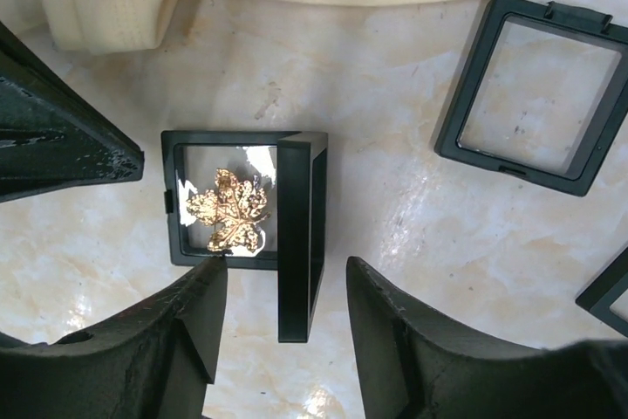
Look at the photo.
Measured against the claw, the pale yellow garment near [104, 26] lies left.
Looking down the gripper's axis, the fingertips are behind the pale yellow garment near [104, 26] by 7 cm.
